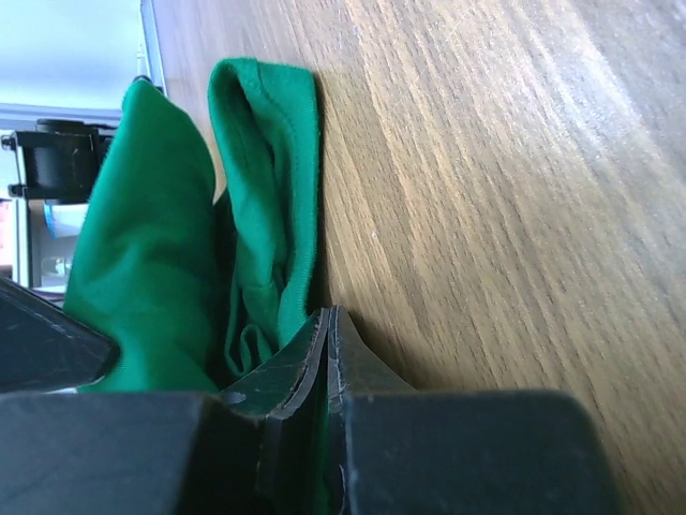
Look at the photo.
Question: fingers to the green cloth seen at x=191, y=281 how far
[A] 9.9 centimeters
[B] 5.8 centimeters
[C] 3.4 centimeters
Answer: [B]

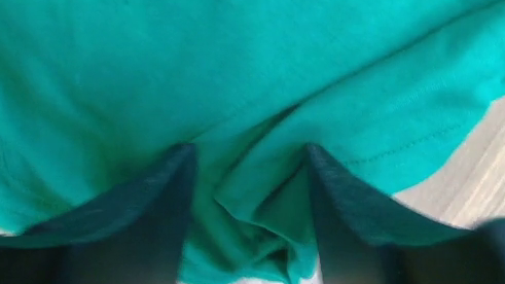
Question: fingers to the green cloth seen at x=255, y=6 how far
[A] 10.4 centimeters
[B] 20.7 centimeters
[C] 41.1 centimeters
[D] 5.2 centimeters
Answer: [D]

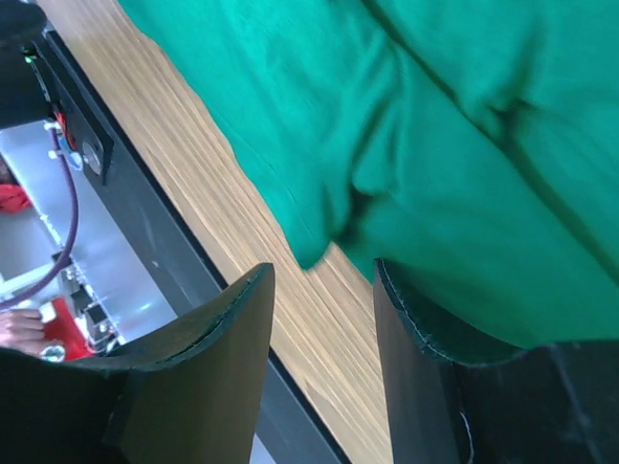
Question: fingers to the green cloth seen at x=455, y=120 how far
[A] 5.1 centimeters
[B] 7.1 centimeters
Answer: [B]

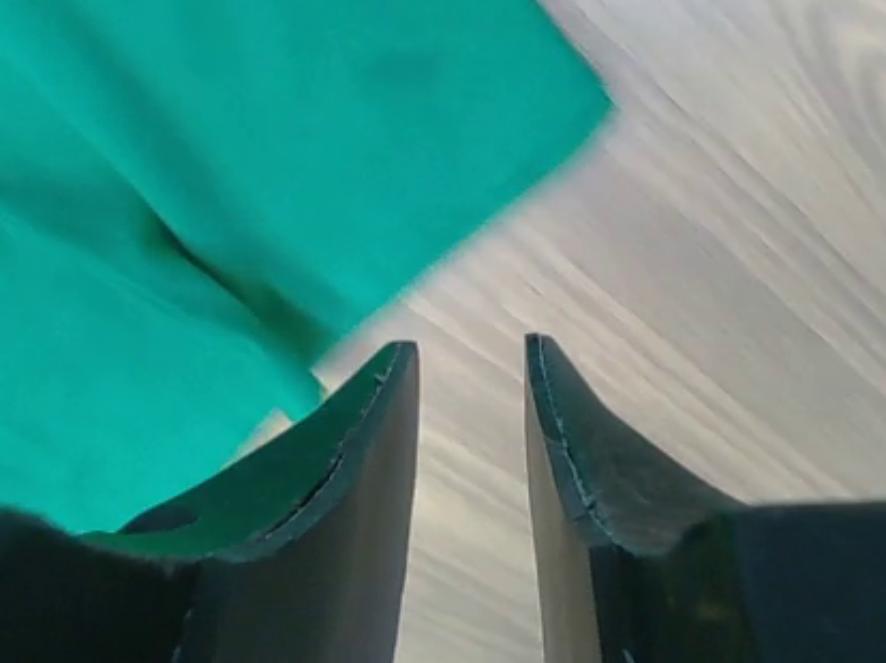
Question: fingers to the green cloth seen at x=174, y=73 how far
[A] 9.9 centimeters
[B] 18.1 centimeters
Answer: [A]

